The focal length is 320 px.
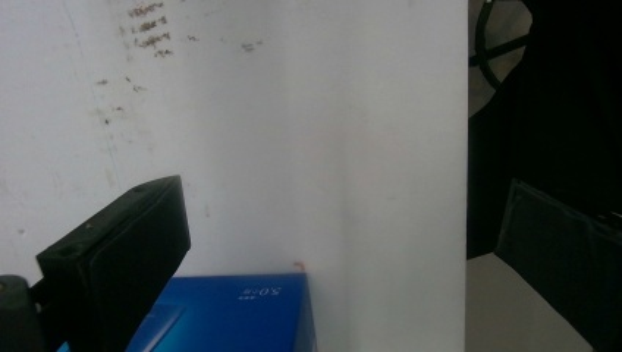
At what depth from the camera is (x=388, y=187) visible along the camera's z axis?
26.0cm

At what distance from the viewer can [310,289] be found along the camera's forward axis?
29.0 centimetres

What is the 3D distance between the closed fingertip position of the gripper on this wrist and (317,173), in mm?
150

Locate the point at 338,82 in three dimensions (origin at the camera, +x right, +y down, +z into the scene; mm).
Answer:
(22, -71, 243)

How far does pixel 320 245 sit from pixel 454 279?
12.1 centimetres

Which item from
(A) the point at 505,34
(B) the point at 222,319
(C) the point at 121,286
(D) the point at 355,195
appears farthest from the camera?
(A) the point at 505,34

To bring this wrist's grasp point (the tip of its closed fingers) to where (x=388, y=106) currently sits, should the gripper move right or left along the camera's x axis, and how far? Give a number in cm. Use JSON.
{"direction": "right", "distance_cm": 5.0}

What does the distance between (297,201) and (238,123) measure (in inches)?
3.16

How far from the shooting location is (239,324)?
0.748ft

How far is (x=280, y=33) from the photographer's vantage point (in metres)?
0.236

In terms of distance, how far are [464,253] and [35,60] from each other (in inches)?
15.31

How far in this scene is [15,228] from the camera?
29.9cm

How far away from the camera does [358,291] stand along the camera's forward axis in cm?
28.7

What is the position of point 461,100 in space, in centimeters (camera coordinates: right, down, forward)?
(11.5, -5.7, 23.9)

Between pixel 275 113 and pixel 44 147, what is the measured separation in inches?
8.14

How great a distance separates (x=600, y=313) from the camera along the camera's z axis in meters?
0.065

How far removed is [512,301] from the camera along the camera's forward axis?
40.60 inches

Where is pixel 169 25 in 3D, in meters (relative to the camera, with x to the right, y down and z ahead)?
(-0.107, -0.115, 0.241)

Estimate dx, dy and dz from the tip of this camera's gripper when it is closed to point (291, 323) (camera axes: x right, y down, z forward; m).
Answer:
(-0.024, 0.098, 0.112)

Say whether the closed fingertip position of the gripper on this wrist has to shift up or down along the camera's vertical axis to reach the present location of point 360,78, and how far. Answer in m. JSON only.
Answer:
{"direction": "up", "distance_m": 0.080}

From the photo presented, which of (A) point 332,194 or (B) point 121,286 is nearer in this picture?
(B) point 121,286

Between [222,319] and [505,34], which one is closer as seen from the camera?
[222,319]

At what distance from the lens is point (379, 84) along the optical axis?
24.1 centimetres

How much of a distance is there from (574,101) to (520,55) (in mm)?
525

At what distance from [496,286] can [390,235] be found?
0.968m

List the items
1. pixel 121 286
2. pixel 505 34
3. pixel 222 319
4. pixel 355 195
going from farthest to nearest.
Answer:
pixel 505 34 > pixel 355 195 > pixel 222 319 > pixel 121 286

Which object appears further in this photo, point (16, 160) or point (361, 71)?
point (16, 160)
